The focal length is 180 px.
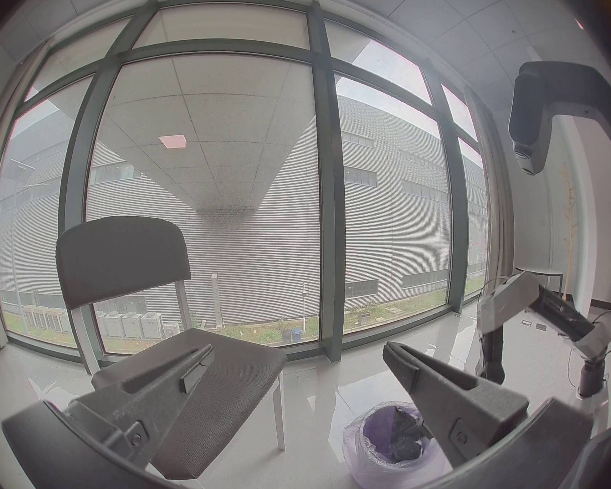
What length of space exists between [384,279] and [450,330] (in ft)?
2.478

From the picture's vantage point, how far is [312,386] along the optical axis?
2.509 feet

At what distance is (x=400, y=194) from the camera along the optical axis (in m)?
1.239

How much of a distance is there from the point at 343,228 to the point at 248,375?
0.775 metres

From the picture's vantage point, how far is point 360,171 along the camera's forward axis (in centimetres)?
112.3

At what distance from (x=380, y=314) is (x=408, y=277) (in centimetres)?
36.3

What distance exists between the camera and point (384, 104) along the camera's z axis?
119.0cm

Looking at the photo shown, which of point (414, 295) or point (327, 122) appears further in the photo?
point (414, 295)

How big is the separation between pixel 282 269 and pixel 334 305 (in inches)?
13.27

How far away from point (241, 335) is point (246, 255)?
46.0 centimetres

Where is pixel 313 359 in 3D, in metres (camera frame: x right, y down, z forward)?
(0.056, 0.690, 0.989)

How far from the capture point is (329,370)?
887 mm

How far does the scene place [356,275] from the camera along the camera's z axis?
1145 millimetres

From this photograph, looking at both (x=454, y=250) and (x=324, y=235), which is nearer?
(x=324, y=235)

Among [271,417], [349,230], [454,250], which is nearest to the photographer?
[271,417]

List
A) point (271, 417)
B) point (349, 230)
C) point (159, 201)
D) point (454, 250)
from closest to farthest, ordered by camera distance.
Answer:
point (271, 417), point (159, 201), point (349, 230), point (454, 250)

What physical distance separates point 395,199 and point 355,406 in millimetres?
1258

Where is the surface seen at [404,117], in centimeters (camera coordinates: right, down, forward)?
(82.3, -105.6, 125.5)

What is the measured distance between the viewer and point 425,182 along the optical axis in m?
1.333

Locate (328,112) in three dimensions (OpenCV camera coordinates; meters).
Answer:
(0.135, -0.745, 0.915)

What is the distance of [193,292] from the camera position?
33.56 inches

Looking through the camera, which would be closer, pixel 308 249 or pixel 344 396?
pixel 344 396

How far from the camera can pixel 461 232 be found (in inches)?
53.89
